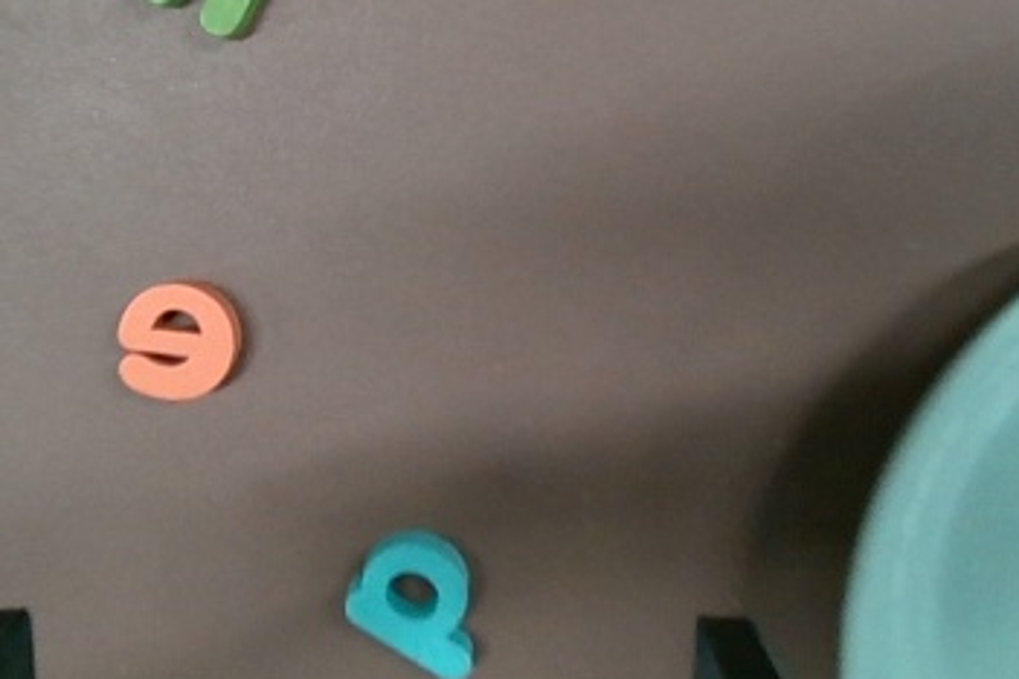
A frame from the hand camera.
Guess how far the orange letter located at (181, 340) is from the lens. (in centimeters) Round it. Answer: Its depth is about 24 cm.
